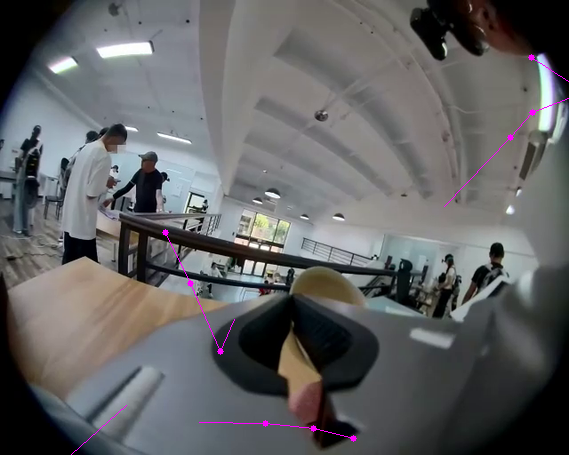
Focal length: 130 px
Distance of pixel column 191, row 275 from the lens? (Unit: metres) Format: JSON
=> {"value_m": 0.66}
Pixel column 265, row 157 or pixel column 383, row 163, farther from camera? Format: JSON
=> {"value": "pixel column 265, row 157"}
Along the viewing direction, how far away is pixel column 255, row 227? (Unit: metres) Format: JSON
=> {"value_m": 7.44}
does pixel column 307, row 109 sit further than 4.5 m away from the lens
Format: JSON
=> {"value": false}
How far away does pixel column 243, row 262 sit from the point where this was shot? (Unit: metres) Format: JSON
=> {"value_m": 8.00}
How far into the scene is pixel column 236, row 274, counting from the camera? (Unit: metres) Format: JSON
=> {"value_m": 7.85}
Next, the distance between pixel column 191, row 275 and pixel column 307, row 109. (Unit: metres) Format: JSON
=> {"value_m": 3.63}
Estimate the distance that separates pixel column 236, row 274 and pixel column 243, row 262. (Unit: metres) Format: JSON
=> {"value_m": 0.88}
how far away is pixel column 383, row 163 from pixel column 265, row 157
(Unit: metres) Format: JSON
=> {"value_m": 4.12}
